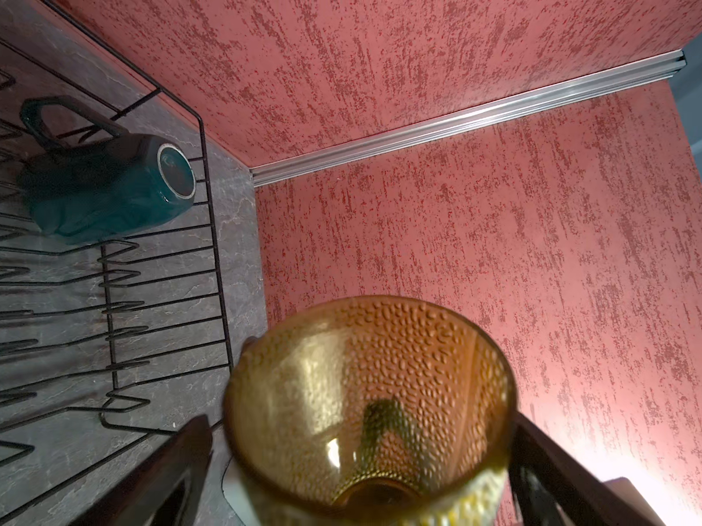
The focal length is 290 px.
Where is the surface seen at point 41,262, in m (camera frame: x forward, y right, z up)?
(0.279, -0.286, 0.000)

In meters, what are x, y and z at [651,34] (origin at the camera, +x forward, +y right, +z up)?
(0.521, 0.544, 0.387)

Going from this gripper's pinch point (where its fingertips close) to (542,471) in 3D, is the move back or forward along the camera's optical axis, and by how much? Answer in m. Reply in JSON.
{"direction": "back", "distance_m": 0.020}

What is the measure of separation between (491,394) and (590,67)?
2.549ft

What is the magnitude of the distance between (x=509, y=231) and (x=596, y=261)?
17.7 centimetres

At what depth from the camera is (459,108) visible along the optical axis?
2.124ft

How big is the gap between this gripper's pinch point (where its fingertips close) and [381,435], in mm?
40

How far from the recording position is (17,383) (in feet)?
0.819

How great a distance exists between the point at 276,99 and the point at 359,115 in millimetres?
172

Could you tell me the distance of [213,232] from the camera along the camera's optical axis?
13.78 inches

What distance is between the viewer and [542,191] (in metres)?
0.637

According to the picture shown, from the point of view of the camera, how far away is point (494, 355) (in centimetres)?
9.0

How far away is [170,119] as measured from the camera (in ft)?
1.563

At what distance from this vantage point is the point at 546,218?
630 mm

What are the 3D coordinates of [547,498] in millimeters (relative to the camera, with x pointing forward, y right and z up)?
(79, 53, -59)

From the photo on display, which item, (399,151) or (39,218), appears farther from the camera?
(399,151)

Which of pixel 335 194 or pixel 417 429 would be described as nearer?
pixel 417 429

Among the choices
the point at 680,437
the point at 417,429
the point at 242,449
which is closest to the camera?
the point at 242,449

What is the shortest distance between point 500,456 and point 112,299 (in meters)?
0.403

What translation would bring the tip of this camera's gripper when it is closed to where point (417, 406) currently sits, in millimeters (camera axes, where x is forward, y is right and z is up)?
(25, 26, -4)

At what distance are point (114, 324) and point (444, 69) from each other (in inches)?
23.88

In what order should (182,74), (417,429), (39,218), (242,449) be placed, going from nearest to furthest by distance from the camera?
(242,449)
(417,429)
(39,218)
(182,74)

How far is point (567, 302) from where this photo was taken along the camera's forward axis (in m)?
0.607

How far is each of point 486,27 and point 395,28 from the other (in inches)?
5.77

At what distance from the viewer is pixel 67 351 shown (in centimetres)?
28.8

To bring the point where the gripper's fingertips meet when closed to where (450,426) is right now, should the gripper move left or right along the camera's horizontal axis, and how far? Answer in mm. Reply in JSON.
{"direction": "right", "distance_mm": 36}

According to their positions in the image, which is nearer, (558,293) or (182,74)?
(182,74)
